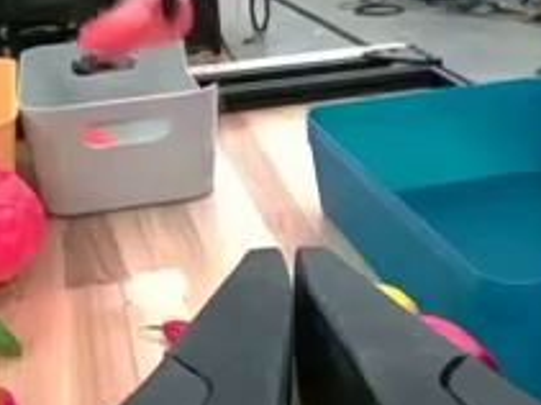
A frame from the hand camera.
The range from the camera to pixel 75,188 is 21.2 inches.
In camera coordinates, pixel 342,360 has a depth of 3.1 inches.
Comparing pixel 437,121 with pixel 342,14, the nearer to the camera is pixel 437,121.
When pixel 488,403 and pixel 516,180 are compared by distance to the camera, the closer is pixel 488,403.
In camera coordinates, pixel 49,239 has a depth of 21.4 inches.
